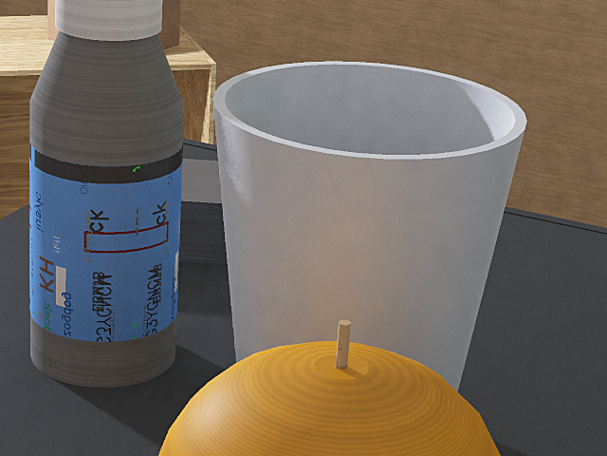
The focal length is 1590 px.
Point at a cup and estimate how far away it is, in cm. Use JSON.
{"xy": [362, 209], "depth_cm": 38.5}
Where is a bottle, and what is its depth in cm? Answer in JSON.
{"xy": [105, 197], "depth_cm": 44.7}
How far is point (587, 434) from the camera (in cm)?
46.1
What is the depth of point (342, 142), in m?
0.456
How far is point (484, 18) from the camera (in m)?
4.186
